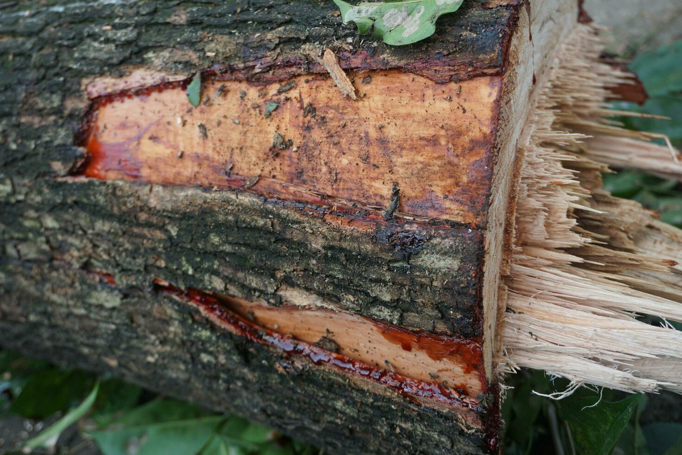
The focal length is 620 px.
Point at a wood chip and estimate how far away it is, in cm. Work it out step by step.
Location: (338, 74)
Edge pixels: (324, 51), (354, 100)
Size in pixels = √((354 − 324)² + (100 − 51)²) = 57 px
Physical size ≈ 3.6 cm
Depth = focal length × physical size / size in pixels = 620 × 3.6 / 57 = 39.2 cm
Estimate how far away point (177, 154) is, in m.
0.444
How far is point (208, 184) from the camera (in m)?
0.434
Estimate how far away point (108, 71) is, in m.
0.467
